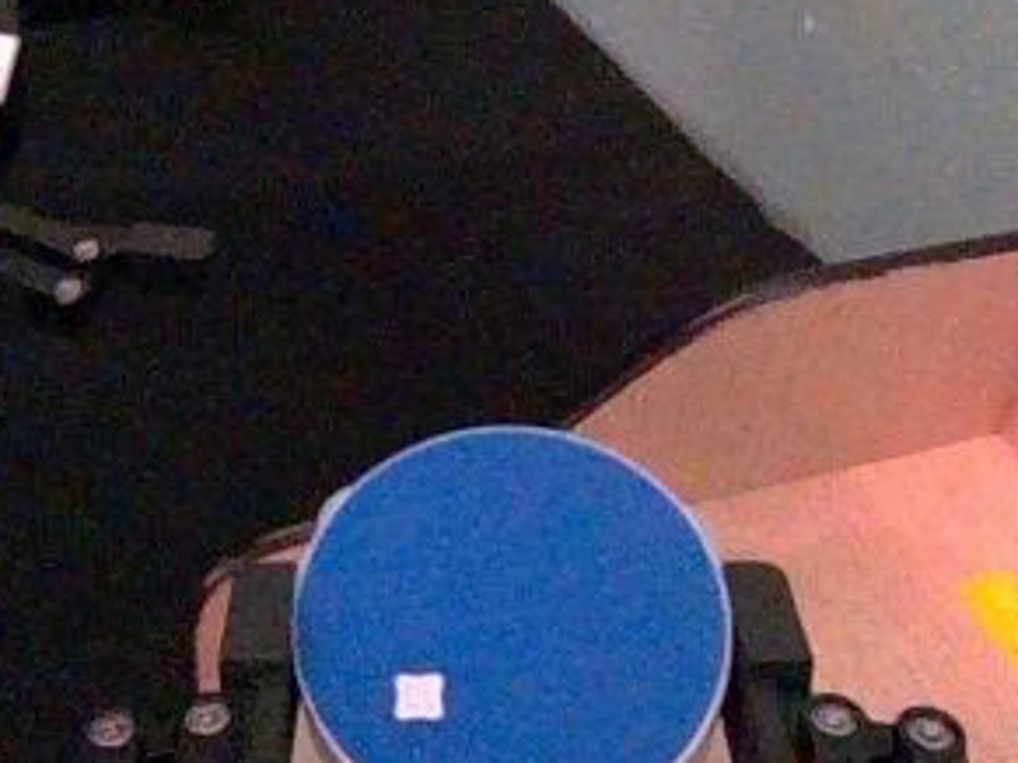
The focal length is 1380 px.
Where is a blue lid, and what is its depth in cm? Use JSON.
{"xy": [512, 631], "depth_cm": 14.6}
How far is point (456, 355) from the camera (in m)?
0.445
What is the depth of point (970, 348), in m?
0.289
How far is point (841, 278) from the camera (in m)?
0.266
